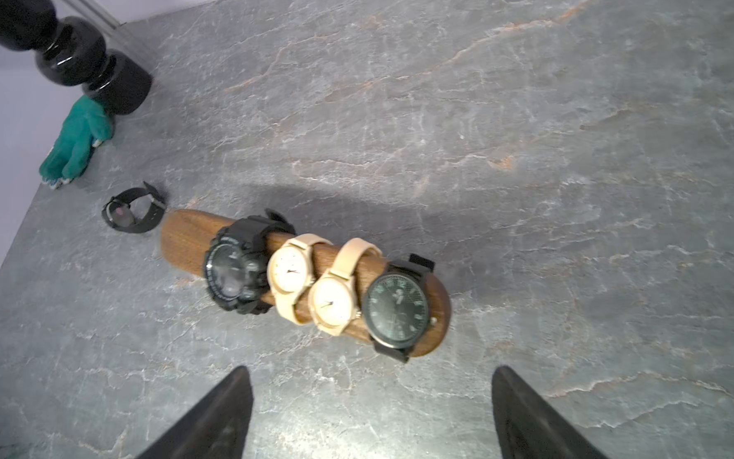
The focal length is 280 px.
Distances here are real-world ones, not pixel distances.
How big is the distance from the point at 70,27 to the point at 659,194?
0.72 m

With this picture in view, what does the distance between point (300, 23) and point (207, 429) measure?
471mm

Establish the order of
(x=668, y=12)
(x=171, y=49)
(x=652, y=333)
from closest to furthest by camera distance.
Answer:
(x=652, y=333), (x=668, y=12), (x=171, y=49)

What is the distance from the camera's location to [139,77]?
0.47m

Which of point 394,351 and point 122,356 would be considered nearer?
point 394,351

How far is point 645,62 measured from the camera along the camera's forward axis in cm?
23.7

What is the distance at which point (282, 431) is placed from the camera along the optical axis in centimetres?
25.1

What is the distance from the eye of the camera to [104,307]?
1.218ft

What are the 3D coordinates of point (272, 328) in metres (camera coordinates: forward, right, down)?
(0.283, -0.095, 0.093)

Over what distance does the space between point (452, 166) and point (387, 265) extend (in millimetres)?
142

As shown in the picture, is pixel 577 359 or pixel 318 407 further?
pixel 318 407

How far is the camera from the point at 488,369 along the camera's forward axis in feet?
0.70

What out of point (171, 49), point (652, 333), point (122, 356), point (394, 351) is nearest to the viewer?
point (394, 351)

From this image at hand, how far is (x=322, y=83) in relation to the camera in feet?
1.17

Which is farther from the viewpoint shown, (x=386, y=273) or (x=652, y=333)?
(x=652, y=333)

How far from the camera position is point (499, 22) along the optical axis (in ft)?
0.97

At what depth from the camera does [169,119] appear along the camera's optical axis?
443 millimetres

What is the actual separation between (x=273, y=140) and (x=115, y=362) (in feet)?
1.03

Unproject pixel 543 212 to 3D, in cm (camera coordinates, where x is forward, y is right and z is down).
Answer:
(23.1, 14.8, -1.3)

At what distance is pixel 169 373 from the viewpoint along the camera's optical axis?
30.8 cm

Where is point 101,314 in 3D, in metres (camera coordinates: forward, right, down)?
(0.369, -0.349, 0.104)

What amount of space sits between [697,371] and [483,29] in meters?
0.32

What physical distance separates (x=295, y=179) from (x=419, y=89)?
16.8 cm
